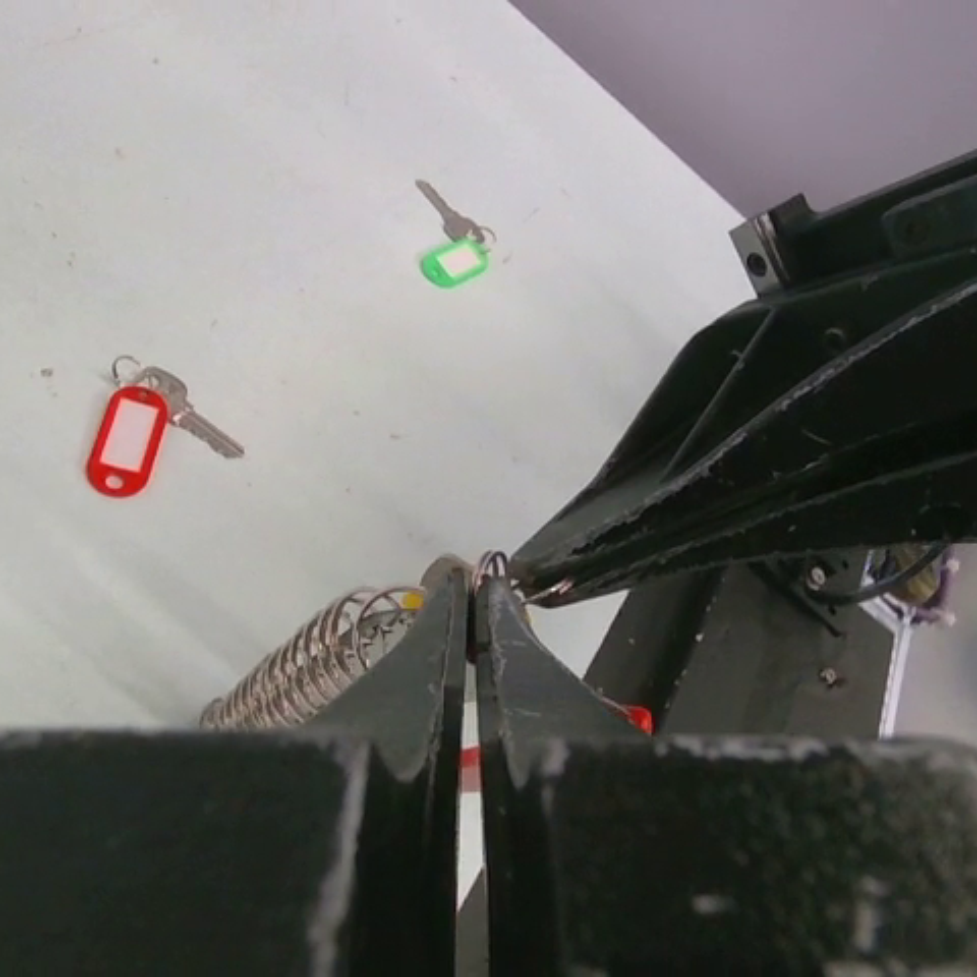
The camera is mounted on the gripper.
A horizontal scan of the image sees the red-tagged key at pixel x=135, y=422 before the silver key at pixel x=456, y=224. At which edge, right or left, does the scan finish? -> right
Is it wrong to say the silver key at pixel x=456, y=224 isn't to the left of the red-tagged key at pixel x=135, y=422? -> no
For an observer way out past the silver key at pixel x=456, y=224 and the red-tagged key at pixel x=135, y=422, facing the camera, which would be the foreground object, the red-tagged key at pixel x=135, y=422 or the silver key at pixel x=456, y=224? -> the silver key
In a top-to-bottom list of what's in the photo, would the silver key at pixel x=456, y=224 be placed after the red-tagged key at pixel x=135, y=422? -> no
